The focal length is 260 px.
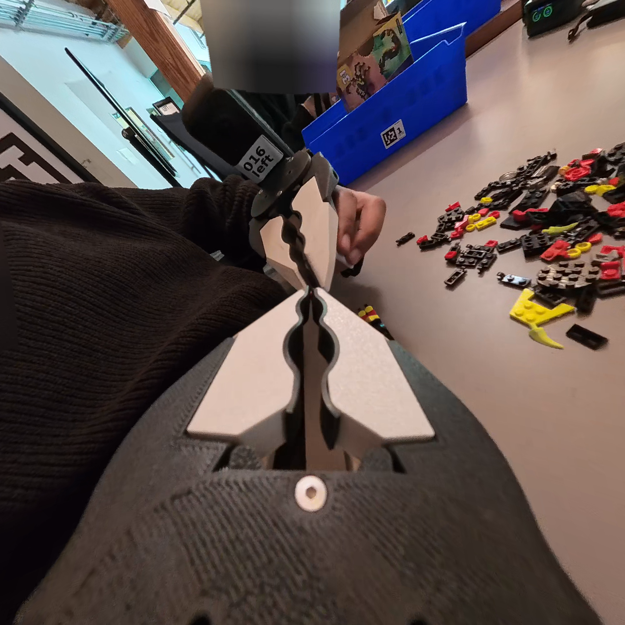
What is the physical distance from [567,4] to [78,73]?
520.9 centimetres

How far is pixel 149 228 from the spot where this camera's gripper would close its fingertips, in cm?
29.5

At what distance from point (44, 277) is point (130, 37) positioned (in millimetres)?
6610

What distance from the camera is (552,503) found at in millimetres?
125

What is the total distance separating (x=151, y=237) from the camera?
339 millimetres

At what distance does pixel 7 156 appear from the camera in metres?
0.57

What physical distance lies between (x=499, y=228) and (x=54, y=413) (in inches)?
15.32

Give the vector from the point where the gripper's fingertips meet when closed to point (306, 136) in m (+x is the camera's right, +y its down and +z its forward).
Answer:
(-0.015, -0.408, 0.477)

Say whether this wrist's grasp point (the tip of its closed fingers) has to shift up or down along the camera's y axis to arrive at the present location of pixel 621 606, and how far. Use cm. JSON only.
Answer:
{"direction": "down", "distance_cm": 12.6}

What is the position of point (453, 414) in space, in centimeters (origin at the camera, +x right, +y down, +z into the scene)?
(3.7, 2.7, 6.9)

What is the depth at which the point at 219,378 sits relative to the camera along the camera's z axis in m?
0.08

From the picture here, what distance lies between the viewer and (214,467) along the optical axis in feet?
0.19

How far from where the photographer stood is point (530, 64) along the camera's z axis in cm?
41.9

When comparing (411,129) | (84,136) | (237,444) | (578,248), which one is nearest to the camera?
(237,444)

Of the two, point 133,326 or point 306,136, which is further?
point 306,136

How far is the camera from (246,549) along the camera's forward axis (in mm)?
43

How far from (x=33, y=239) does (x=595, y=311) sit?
44.1cm

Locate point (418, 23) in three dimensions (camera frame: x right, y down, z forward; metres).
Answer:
(0.243, -0.661, 0.599)

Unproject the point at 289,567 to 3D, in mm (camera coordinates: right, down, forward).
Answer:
(-4, 40, 41)

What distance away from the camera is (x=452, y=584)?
4.0 cm

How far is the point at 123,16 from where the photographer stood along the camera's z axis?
1319 millimetres

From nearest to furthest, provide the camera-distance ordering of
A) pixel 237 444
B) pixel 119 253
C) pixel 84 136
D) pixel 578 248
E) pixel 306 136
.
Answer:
pixel 237 444 < pixel 578 248 < pixel 119 253 < pixel 306 136 < pixel 84 136

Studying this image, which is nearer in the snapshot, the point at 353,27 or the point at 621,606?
the point at 621,606

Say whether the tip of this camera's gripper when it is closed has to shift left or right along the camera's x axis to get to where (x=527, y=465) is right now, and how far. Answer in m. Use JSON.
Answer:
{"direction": "right", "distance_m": 0.113}

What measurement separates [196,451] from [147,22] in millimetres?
2116

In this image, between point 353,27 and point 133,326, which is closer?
point 133,326

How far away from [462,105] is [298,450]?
60.5 centimetres
